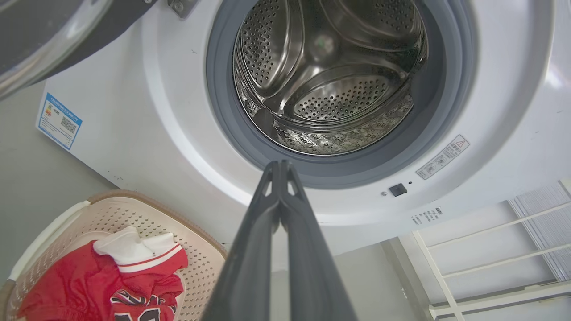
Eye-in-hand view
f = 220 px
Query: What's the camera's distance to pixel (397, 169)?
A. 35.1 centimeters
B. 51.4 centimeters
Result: A
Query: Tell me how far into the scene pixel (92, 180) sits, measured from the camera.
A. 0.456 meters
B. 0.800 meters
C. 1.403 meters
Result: A
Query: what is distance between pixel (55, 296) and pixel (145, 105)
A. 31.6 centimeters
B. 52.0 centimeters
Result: A
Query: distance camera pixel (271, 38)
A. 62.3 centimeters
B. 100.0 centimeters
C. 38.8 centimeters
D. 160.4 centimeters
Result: A
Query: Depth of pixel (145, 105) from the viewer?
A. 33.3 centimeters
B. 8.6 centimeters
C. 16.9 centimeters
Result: A
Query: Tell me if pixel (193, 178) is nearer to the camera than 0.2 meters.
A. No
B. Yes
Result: A
